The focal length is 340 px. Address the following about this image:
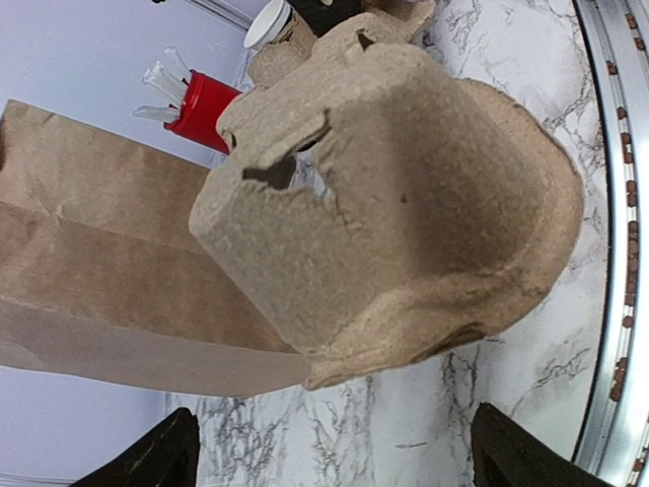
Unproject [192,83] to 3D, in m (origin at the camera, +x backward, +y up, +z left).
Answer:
(-0.420, 0.236, 0.197)

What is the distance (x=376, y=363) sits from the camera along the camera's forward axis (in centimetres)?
7.6

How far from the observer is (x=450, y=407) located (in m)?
0.222

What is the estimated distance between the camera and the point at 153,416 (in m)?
0.654

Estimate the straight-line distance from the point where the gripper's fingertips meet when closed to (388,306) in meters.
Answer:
0.046

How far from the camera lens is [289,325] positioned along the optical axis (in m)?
0.080

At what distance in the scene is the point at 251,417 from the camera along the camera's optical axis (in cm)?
39.3

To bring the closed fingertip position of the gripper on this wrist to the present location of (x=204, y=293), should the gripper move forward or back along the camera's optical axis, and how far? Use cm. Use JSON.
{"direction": "forward", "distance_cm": 8.8}

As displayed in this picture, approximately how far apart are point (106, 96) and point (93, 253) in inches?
25.27

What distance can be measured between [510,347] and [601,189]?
12.3 centimetres

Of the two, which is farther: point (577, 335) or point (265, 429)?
point (265, 429)

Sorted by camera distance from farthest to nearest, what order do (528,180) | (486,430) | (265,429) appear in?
(265,429), (486,430), (528,180)

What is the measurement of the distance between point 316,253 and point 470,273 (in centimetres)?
3.2

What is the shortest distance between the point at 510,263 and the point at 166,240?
0.175 m

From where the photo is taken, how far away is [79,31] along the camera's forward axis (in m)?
0.499

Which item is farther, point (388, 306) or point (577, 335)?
point (577, 335)

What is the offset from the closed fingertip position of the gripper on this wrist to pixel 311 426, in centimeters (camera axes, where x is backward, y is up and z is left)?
(-22.4, -12.6, 2.0)

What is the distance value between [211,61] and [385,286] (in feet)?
2.811

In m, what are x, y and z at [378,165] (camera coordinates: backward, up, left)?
(-0.060, 0.015, -0.009)

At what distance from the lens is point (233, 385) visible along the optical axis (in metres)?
0.304

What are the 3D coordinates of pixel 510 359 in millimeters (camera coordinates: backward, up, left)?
(-200, -73, -120)

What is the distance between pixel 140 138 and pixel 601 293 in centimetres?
78.5

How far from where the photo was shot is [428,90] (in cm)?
5.2

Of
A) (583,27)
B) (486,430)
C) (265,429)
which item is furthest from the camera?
(265,429)

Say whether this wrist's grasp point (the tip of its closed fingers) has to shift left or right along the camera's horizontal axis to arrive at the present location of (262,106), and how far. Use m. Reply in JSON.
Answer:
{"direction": "left", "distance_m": 0.018}

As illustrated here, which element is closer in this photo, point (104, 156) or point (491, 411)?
point (491, 411)

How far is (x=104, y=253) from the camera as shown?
149 millimetres
